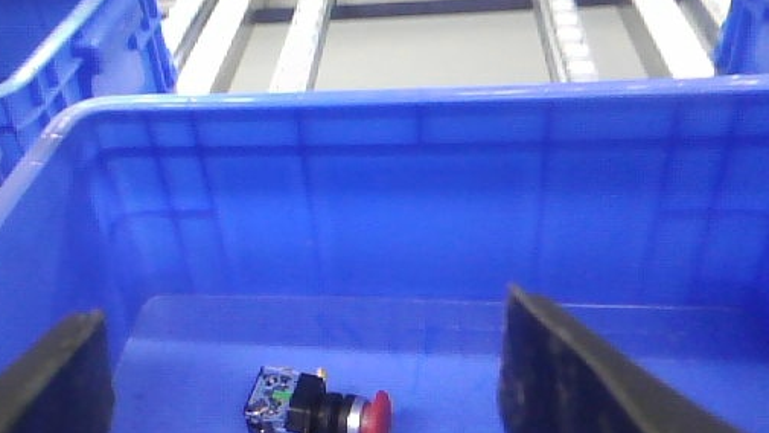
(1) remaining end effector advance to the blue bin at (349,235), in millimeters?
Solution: 334 millimeters
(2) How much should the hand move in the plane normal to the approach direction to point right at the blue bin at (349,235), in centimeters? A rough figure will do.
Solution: 3 centimeters right, 15 centimeters down
